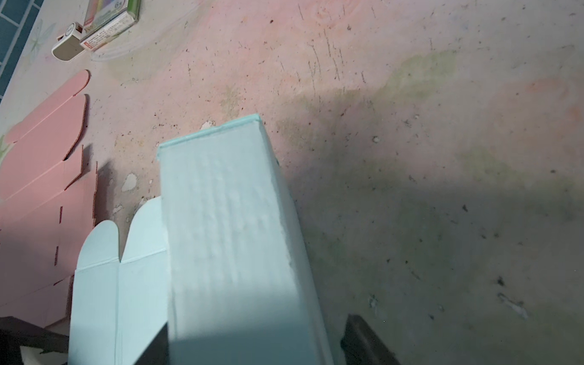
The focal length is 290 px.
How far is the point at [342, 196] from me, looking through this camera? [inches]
That's 7.4 inches.
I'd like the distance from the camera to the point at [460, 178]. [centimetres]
It's about 16.6 centimetres away.
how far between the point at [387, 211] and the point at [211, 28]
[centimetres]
Approximately 24.2 centimetres.
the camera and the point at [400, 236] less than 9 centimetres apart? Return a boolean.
false
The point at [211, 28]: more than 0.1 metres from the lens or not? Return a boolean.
true
